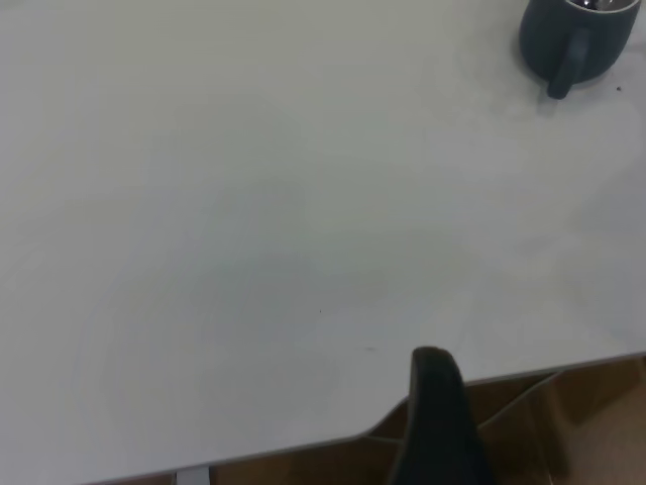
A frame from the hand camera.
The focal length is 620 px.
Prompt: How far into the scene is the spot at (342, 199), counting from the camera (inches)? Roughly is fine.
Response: 21 in.

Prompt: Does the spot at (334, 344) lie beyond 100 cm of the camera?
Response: Nope.

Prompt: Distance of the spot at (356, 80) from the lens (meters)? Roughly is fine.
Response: 0.58 m.

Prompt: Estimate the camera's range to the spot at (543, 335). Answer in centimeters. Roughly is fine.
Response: 48 cm.

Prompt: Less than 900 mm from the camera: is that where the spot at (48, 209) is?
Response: Yep.

